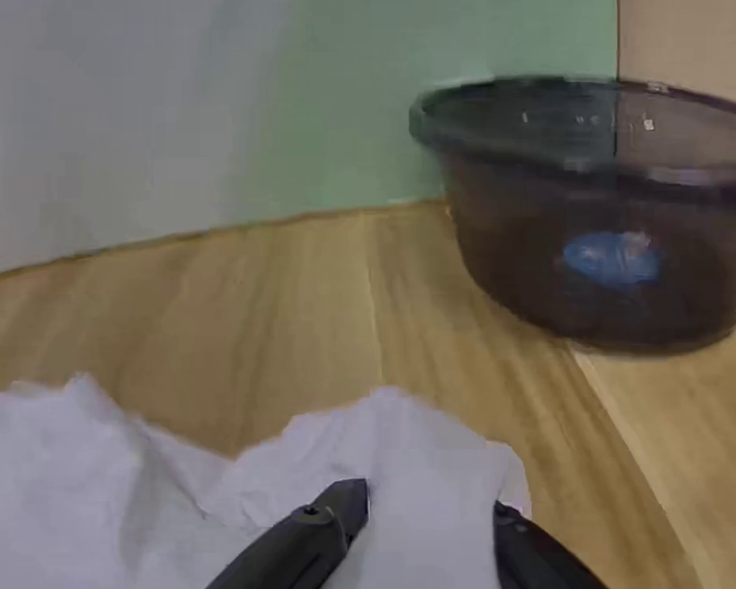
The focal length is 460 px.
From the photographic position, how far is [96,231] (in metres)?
0.564

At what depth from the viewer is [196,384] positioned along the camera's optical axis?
13.36 inches

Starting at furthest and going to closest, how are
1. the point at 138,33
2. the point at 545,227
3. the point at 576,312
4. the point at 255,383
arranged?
the point at 138,33, the point at 255,383, the point at 576,312, the point at 545,227

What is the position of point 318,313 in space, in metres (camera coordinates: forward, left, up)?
(0.398, 0.043, -0.016)

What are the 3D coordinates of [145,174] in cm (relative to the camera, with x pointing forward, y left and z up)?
(53.1, 28.6, 15.1)

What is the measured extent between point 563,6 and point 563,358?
416 mm

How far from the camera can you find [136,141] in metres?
0.510

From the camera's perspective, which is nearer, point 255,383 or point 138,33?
point 255,383

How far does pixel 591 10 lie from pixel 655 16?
0.129m

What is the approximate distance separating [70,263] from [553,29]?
2.314 feet

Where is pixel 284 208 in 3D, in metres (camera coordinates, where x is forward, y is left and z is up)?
(0.562, 0.105, 0.107)

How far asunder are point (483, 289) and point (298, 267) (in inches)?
7.60

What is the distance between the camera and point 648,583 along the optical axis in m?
0.166

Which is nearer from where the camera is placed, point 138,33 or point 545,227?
point 545,227

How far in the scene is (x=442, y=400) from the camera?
0.294 m

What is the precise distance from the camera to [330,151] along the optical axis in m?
0.528

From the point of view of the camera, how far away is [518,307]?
0.341 meters

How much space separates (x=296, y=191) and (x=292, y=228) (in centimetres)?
4.5

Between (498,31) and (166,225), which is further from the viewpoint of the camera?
(166,225)

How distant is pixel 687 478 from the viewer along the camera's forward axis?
207 mm

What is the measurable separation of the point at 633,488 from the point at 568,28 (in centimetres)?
49.6

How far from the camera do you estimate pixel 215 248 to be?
0.539 metres

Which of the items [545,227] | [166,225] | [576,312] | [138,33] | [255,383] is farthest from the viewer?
[166,225]
